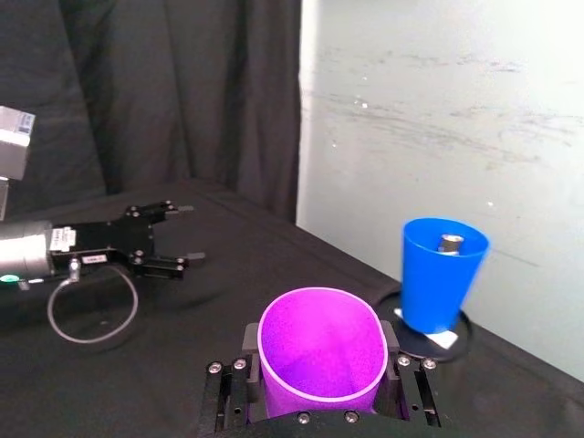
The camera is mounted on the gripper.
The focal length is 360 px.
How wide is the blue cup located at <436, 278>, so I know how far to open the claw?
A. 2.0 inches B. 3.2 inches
A
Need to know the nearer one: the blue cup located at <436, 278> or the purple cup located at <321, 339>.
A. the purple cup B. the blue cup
A
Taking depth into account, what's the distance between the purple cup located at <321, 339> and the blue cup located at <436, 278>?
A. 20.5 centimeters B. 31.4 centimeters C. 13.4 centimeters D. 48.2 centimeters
C
